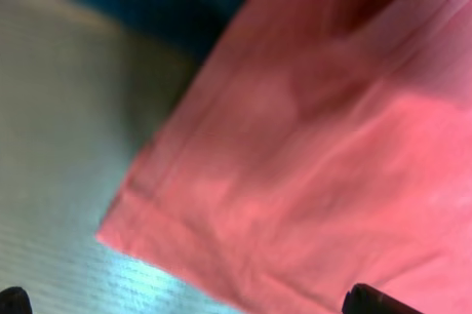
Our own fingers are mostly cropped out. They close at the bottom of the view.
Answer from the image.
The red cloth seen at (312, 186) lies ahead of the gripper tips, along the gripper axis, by 87 millimetres.
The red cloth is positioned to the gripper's right.
